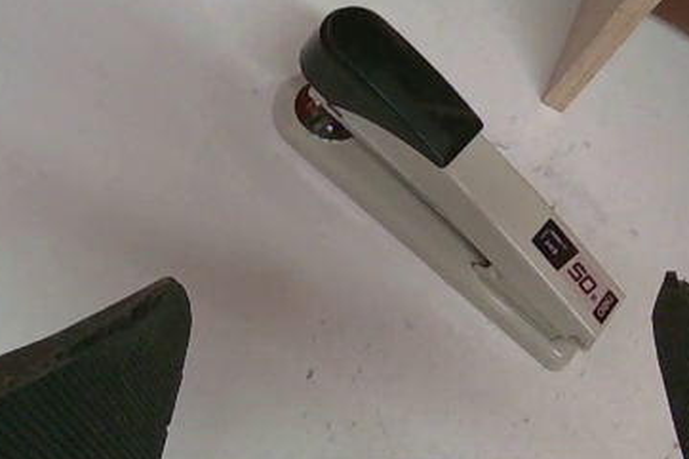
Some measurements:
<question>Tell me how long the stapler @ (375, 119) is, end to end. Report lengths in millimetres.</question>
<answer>139mm</answer>
